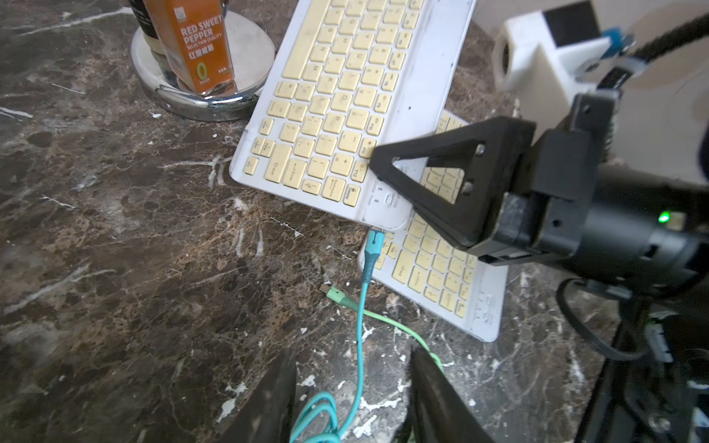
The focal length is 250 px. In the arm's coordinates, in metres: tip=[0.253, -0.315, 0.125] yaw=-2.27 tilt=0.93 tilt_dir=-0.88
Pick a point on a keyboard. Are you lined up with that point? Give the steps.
Keyboard: pixel (358, 85)
Where the gripper would land if lowered straight down: (317, 354)
Gap right in the picture ≈ 0.010 m
Gap up in the picture ≈ 0.169 m
Picture right, in the arm's axes = (cos(yaw), sin(yaw)) = (cos(-2.27), sin(-2.27)) = (-0.644, -0.765)
Picture up, in the arm's axes = (-sin(yaw), cos(yaw)) = (0.765, -0.644)
Move = gap right × picture right + gap up × picture up = 0.010 × (-0.644, -0.765) + 0.169 × (0.765, -0.644) = (0.123, -0.116) m
Goal = tip + move = (0.253, -0.315) + (0.123, -0.116) = (0.376, -0.431) m
Length of the move = √(0.123² + (-0.116)²) = 0.169 m
Lined up (within 0.02 m)? 0.169 ≥ 0.02, so no
